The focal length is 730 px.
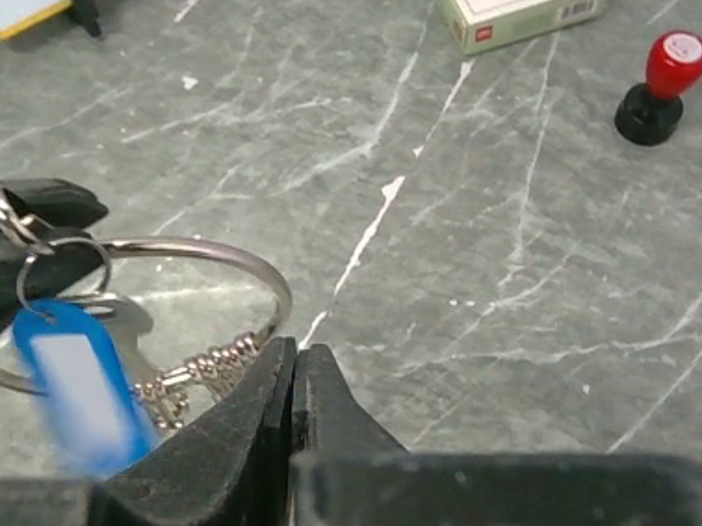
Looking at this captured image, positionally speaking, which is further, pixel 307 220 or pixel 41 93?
pixel 41 93

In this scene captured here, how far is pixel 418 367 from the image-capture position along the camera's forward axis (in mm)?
441

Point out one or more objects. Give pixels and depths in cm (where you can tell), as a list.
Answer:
- blue-headed key (82, 381): 14.0 cm
- keyring (184, 244)

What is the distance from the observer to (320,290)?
0.464m

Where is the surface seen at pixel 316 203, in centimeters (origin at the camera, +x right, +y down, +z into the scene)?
(-2.4, -4.0, 49.4)

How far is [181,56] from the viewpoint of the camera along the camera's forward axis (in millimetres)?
557

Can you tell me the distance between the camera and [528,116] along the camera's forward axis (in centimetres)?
52.5

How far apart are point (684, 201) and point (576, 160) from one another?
7.4cm

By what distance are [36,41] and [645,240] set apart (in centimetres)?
47.5

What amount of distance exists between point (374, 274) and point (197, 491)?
1.301 feet

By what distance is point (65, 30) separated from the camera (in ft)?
1.875

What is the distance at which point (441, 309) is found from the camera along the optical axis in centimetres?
45.8

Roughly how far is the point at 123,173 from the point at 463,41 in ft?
0.866

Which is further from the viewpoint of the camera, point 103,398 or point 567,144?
point 567,144

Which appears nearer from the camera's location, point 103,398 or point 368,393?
point 103,398

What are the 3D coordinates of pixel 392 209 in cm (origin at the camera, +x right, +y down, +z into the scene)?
(2.8, -3.6, 49.1)

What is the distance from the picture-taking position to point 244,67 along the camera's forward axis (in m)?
0.550

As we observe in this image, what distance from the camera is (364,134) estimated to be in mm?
520
